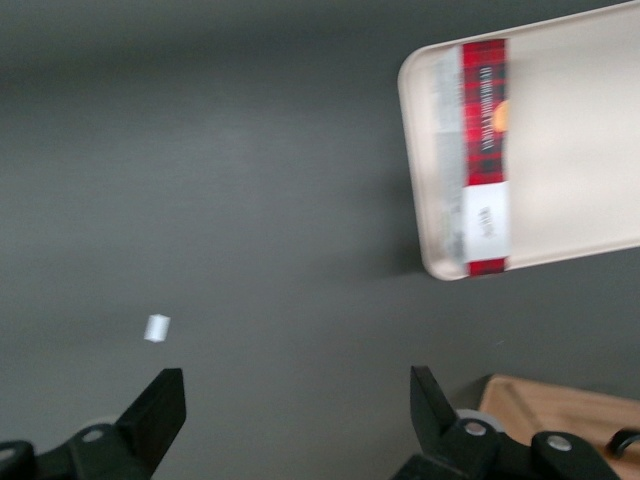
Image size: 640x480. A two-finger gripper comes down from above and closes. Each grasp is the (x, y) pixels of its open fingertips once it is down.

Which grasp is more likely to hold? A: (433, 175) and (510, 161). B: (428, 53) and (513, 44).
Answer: A

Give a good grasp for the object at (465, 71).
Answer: [[427, 170], [515, 147]]

